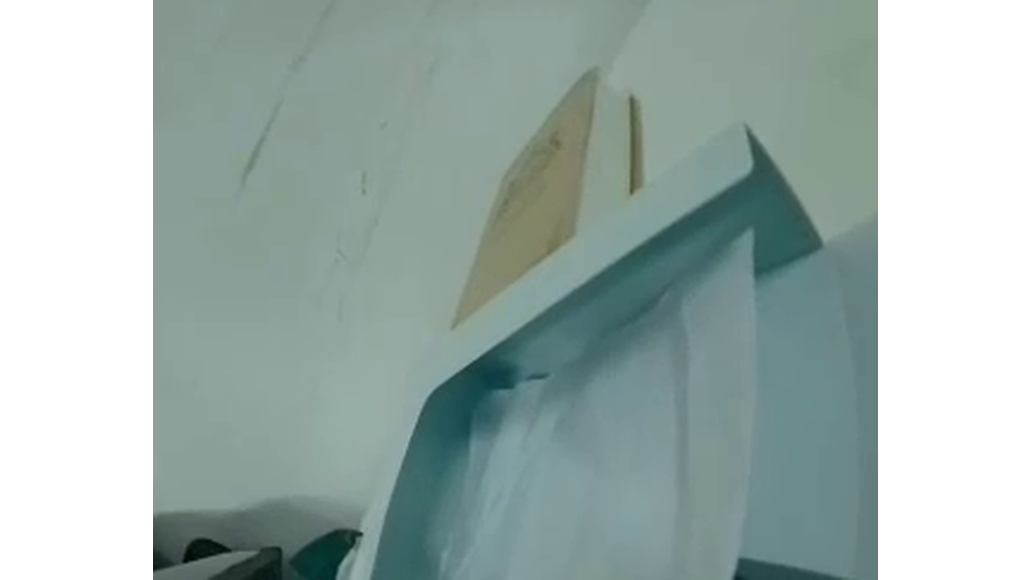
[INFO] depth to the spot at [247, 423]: 387 millimeters
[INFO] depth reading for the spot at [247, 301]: 376 millimeters
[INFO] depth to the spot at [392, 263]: 424 millimeters
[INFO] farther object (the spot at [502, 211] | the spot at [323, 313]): the spot at [323, 313]
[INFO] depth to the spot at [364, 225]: 410 millimeters
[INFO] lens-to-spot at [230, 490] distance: 382 millimeters
